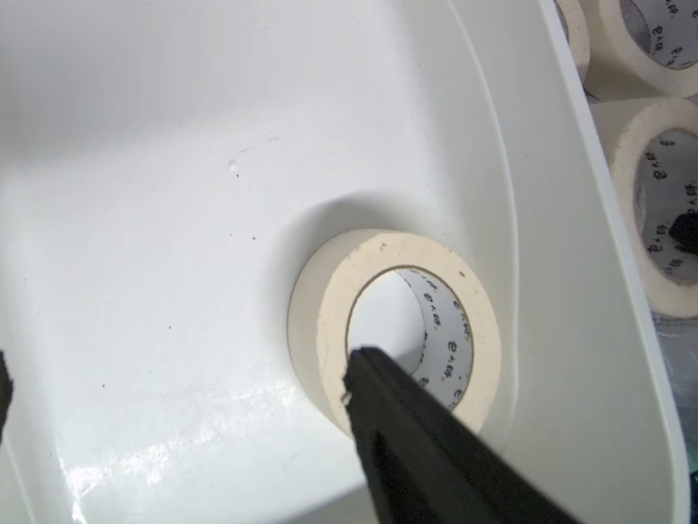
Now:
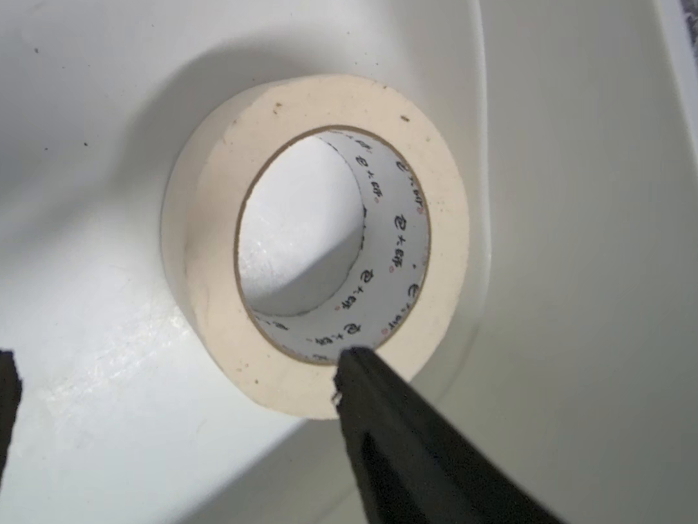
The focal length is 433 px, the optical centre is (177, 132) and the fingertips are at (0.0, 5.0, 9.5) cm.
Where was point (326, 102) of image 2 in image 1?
[413, 250]
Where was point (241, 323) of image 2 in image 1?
[341, 383]
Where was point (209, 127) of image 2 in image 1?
[335, 248]
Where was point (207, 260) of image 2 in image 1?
[330, 328]
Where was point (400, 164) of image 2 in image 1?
[456, 303]
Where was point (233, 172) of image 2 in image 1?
[352, 278]
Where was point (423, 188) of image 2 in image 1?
[470, 323]
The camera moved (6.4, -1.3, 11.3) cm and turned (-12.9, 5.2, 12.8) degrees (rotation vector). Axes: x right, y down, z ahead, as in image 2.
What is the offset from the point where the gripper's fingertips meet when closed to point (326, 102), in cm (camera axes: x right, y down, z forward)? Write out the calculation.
Match in image 1: (413, 250)
Lens distortion: small
Without the rotation = (413, 250) rotated by (12.9, -5.2, -12.8) degrees = (368, 101)
Disparity in x = 368 - 326 = 42 px
Pixels from centre = 368 - 177 = 191 px
Depth = (focal length × move right - pixels from centre × move ahead) / disparity = (433 × 6.4 - 191 × 11.3) / 42 = (2771.2 - 2158.3) / 42 = 612.9 / 42 = 14.6 cm
Right of the camera = (x - centre x) × depth / focal length = (326 - 177) × 14.6 / 433 = 5.0 cm
Down from the camera = (y - centre y) × depth / focal length = (102 - 132) × 14.6 / 433 = -1.0 cm
Offset = (right, down, depth) - fingertips = (5.0, -1.0, 14.6) - (0.0, 5.0, 9.5) = (5.0, -6.0, 5.1) cm
If I closed now, would that point be between the fingertips? no
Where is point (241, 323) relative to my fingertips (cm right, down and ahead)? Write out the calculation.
Match in image 1: (341, 383)
Lens distortion: small, but non-square pixels can throw off triangulation
Depth by eye ≈ 14.7 cm
Right of the camera ≈ 2.2 cm
Down from the camera ≈ 6.1 cm
Offset = (right, down, depth) - fingertips = (2.2, 6.1, 14.7) - (0.0, 5.0, 9.5) = (2.2, 1.1, 5.2) cm
If I closed now, would that point be between the fingertips? no
